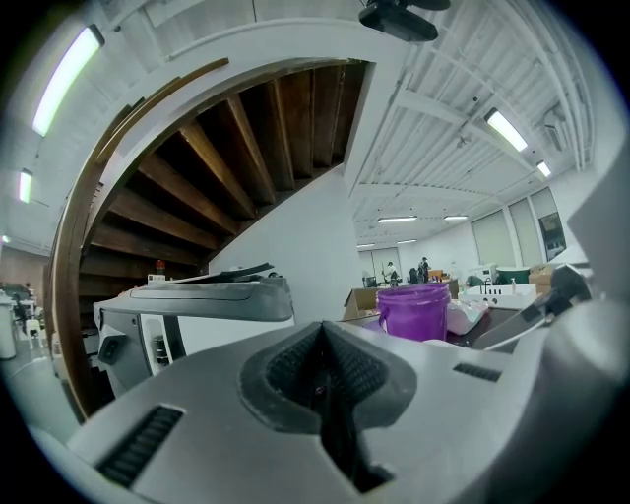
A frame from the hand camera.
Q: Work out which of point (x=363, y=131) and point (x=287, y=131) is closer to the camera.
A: point (x=287, y=131)
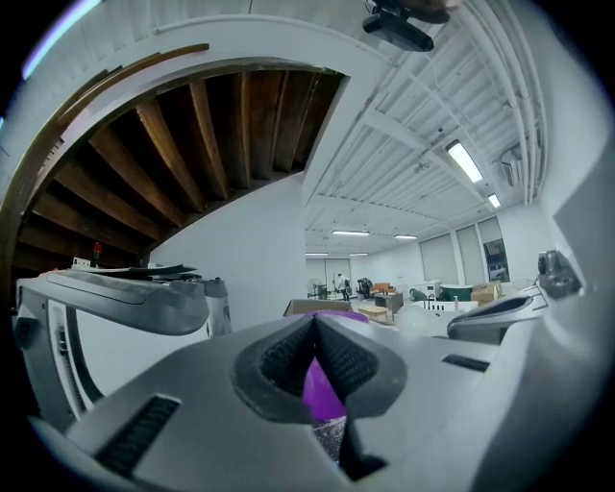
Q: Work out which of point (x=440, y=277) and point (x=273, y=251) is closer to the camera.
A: point (x=273, y=251)
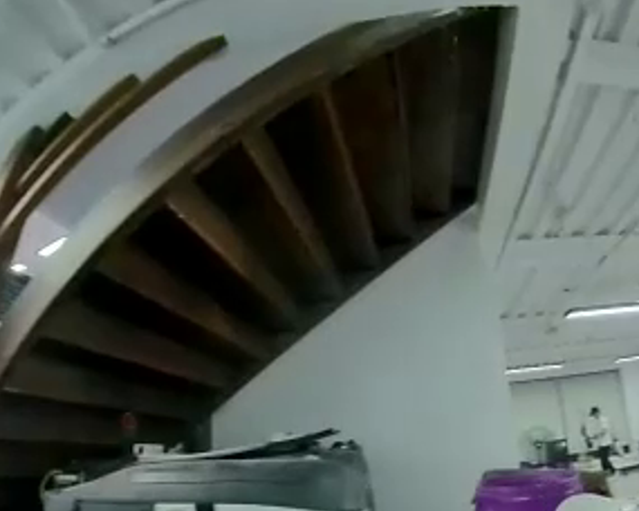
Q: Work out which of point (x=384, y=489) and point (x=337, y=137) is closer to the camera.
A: point (x=337, y=137)
